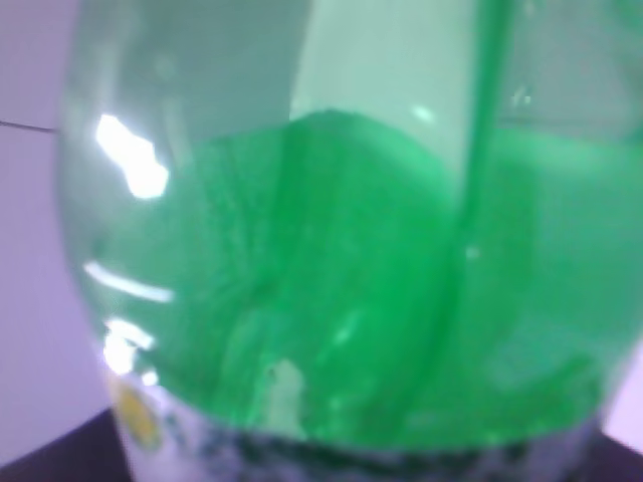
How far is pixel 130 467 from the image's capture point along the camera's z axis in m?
0.063

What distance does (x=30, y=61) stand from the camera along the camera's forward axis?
0.333m

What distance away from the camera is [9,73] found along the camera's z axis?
1.092 feet

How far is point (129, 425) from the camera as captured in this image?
75 millimetres

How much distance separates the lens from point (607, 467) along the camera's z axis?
0.209 feet

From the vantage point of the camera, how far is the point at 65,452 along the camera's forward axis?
0.067 metres
